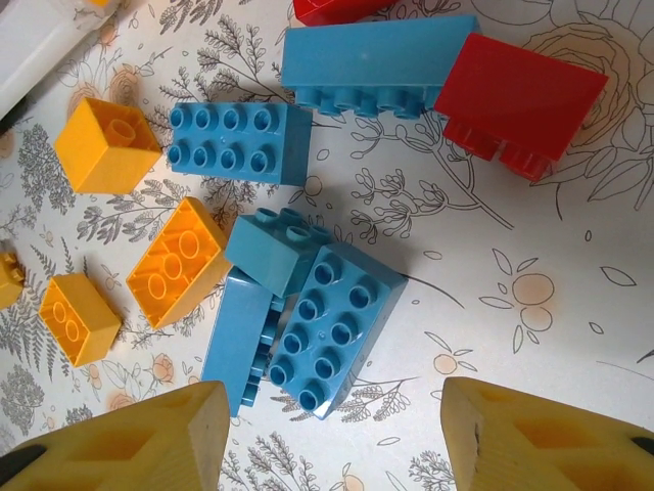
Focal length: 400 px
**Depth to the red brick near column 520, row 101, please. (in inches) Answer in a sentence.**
The red brick near column 520, row 101 is at a depth of 3.5 inches.

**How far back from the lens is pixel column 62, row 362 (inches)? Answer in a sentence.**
Relative to the camera, pixel column 62, row 362 sits at a depth of 11.2 inches.

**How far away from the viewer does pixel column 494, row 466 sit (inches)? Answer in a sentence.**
The distance between the lens and pixel column 494, row 466 is 2.6 inches.

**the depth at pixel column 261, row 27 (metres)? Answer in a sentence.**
The camera sees pixel column 261, row 27 at a depth of 0.179 metres.

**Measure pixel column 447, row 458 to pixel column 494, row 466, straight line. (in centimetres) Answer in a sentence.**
From pixel column 447, row 458 to pixel column 494, row 466 it is 10.0 centimetres.

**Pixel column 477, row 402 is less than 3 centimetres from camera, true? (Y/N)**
N

